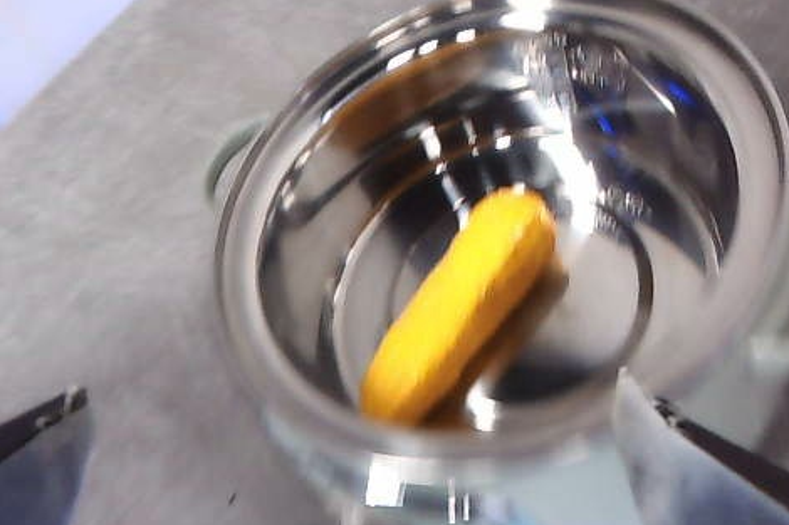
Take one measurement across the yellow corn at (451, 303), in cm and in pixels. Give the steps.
Real size ≈ 4.2 cm
Endpoints: (423, 281), (494, 338)
Size in pixels = √((494 - 423)² + (338 - 281)²) = 91 px
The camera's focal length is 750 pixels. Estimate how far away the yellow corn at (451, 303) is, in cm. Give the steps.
Distance = focal length · real size / size in pixels = 750 · 4.2 / 91 = 34.6 cm
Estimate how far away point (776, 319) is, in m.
0.25
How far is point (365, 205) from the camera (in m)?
0.40
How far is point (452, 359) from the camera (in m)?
0.34
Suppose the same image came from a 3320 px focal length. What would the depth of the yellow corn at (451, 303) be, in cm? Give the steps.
Distance = focal length · real size / size in pixels = 3320 · 4.2 / 91 = 153.2 cm
